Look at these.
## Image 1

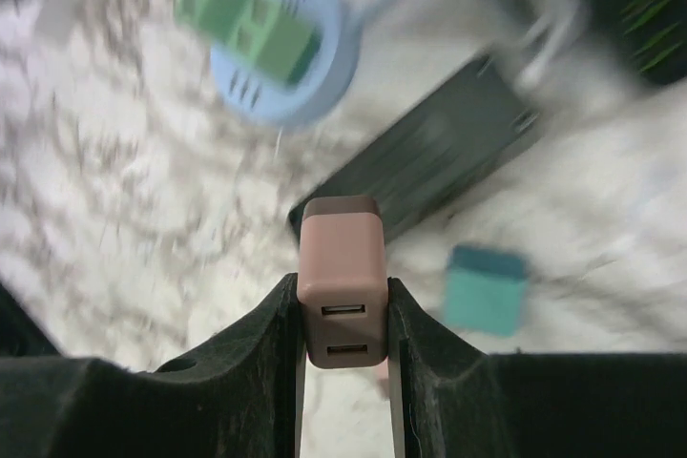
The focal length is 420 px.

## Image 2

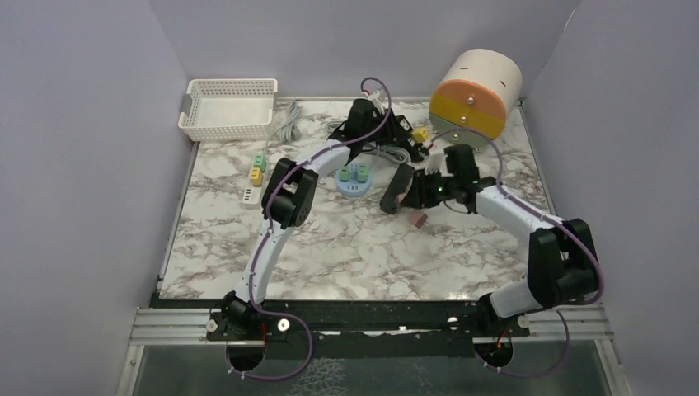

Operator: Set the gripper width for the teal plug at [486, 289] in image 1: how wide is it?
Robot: 4.2 centimetres.
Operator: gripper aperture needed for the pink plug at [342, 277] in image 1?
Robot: 2.6 centimetres.
